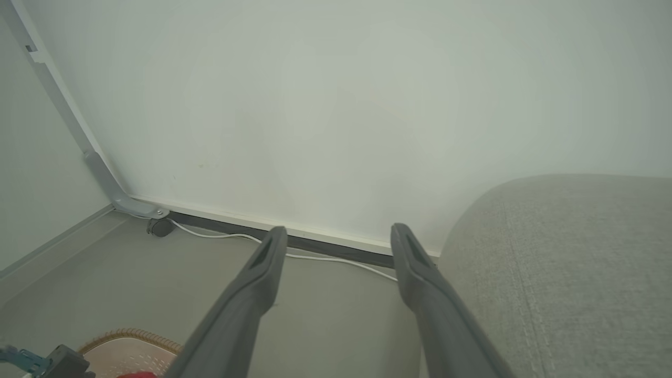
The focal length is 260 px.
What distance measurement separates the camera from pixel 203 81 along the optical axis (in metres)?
0.50

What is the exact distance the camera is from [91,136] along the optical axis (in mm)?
718

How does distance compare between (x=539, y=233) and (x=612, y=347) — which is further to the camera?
(x=539, y=233)

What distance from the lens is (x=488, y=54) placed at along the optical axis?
0.33 meters

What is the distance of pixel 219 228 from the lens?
0.76 m

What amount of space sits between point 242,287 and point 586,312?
17.1 cm

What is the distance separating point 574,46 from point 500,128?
121mm

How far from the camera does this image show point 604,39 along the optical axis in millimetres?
279

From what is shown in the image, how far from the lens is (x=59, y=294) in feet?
2.01

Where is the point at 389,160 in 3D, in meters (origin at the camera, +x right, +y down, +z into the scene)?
(0.101, -0.086, 0.466)

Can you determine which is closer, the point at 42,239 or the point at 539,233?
the point at 539,233

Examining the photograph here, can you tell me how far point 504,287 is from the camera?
170 millimetres

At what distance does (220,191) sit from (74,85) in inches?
17.99

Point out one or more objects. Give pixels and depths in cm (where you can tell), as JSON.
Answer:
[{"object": "seat", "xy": [567, 273], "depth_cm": 15.1}, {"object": "pale wall", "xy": [336, 105], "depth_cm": 44.1}, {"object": "caster", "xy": [159, 226], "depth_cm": 76.0}, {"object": "white cable", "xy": [314, 258]}]

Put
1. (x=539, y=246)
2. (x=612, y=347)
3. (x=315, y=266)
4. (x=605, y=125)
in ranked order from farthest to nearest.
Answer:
(x=315, y=266), (x=605, y=125), (x=539, y=246), (x=612, y=347)

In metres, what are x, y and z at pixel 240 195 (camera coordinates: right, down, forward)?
(-0.238, -0.032, 0.661)

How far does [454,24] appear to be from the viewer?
0.32 metres

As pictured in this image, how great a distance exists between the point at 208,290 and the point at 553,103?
721mm
